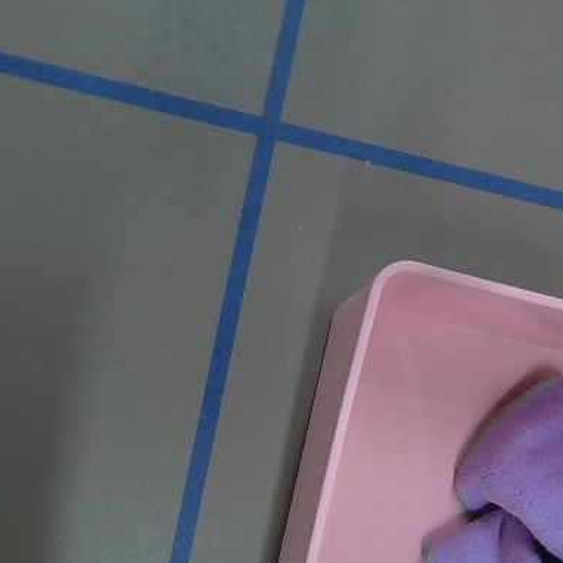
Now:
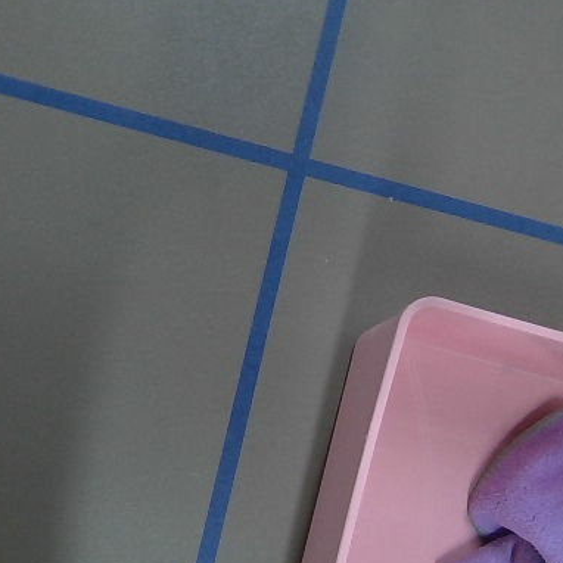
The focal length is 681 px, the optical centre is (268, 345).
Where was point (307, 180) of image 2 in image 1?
[278, 145]
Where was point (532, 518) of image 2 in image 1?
[520, 492]
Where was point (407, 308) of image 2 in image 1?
[380, 273]
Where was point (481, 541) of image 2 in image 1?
[468, 517]
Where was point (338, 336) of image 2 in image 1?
[315, 308]
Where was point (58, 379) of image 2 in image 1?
[21, 360]
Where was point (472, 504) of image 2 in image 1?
[458, 479]
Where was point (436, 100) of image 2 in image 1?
[414, 56]
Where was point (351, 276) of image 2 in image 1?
[327, 245]
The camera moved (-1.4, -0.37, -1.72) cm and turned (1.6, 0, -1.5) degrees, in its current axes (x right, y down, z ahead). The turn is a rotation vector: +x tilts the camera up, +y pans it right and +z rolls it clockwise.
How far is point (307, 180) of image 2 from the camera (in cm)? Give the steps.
Same point in image 1: (278, 145)
Lens distortion: small
With the camera's turn undone = (278, 145) rotated by (-1.6, 0, 1.5) degrees = (283, 166)
Shift in x = 283 - 307 = -24 px
Pixels from centre = 283 - 268 = 15 px
Depth = (focal length * move right - pixels from centre * move ahead) / shift = (681 * (-1.4) - 15 * (-1.72)) / (-24) = (-953.4 - (-25.8)) / (-24) = -927.6 / (-24) = 38.6 cm
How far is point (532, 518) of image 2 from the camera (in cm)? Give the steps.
Same point in image 1: (520, 492)
Lens distortion: small
With the camera's turn undone = (520, 492) rotated by (-1.6, 0, 1.5) degrees = (517, 519)
Shift in x = 517 - 532 = -15 px
Pixels from centre = 517 - 268 = 249 px
Depth = (focal length * move right - pixels from centre * move ahead) / shift = (681 * (-1.4) - 249 * (-1.72)) / (-15) = (-953.4 - (-428.28)) / (-15) = -525.12 / (-15) = 35.0 cm
